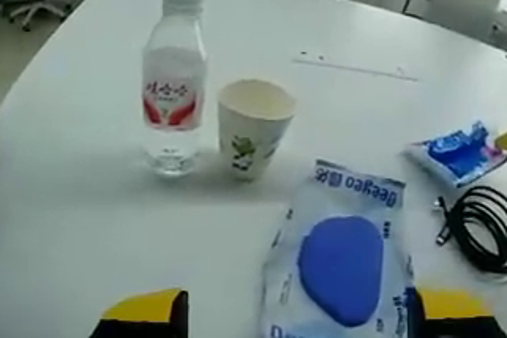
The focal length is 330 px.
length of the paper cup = 8.9 cm
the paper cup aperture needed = 5.8 cm
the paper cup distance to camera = 27.9 cm
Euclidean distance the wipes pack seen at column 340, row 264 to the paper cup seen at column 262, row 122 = 13.6 cm
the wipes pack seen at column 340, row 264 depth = 26.5 cm
